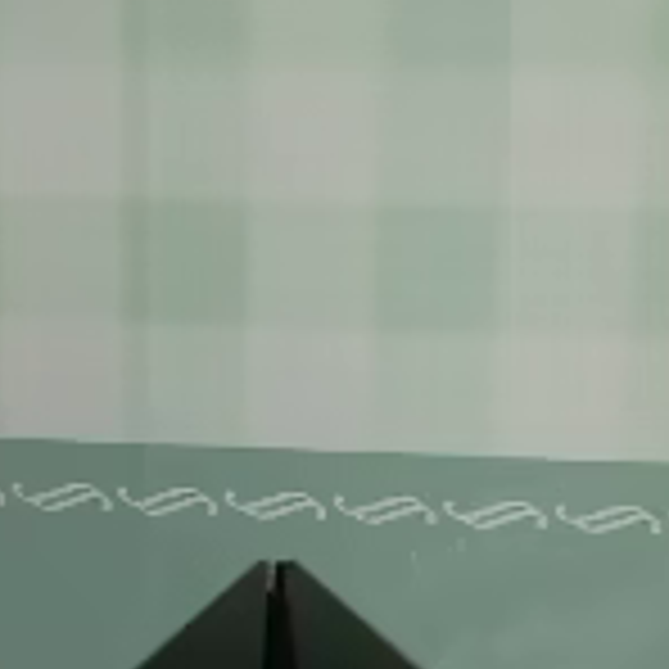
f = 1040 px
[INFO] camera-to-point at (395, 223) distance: 316 millimeters.
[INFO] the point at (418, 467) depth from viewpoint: 326 millimeters.
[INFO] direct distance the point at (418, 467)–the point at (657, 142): 119 millimeters.
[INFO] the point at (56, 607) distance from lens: 332 millimeters.
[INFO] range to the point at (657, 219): 313 millimeters.
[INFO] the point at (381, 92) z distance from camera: 311 millimeters.
